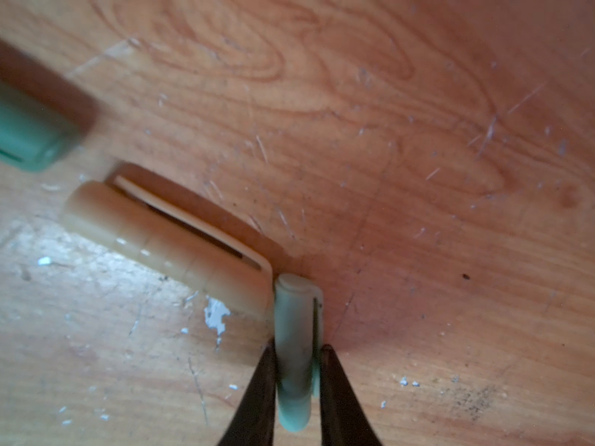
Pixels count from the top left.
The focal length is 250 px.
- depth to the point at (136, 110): 65 millimetres.
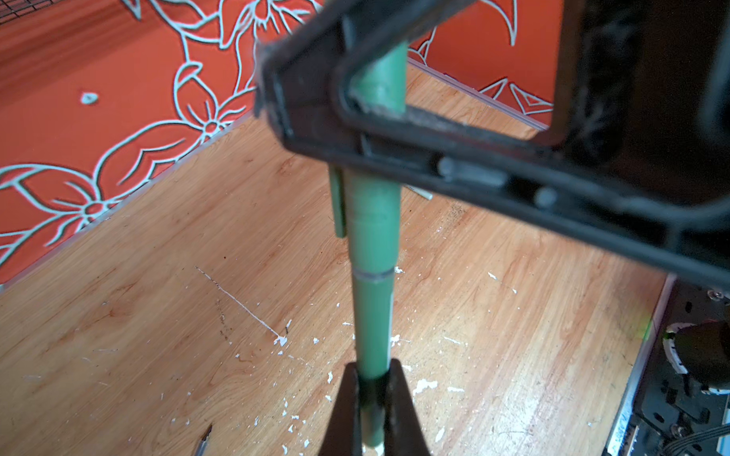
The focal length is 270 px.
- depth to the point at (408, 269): 388 millimetres.
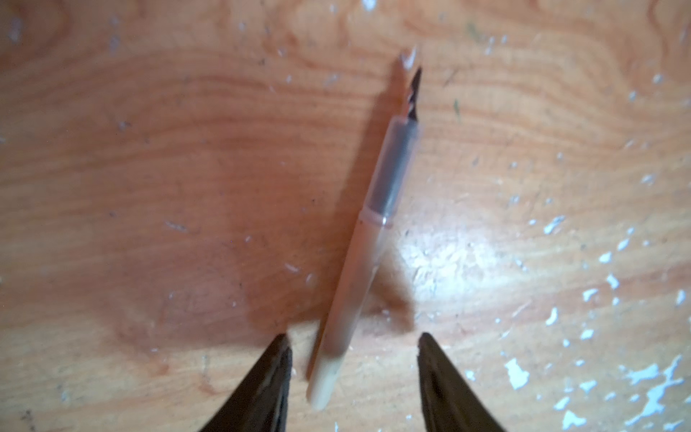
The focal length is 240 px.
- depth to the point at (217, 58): 66 millimetres.
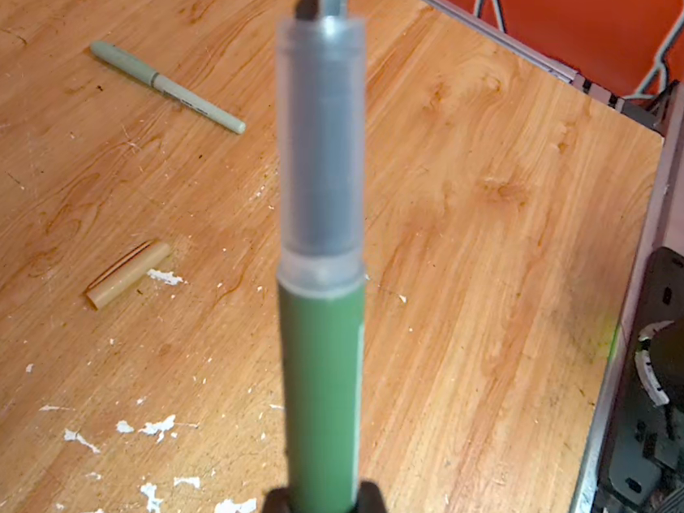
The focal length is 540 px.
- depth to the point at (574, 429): 388 millimetres.
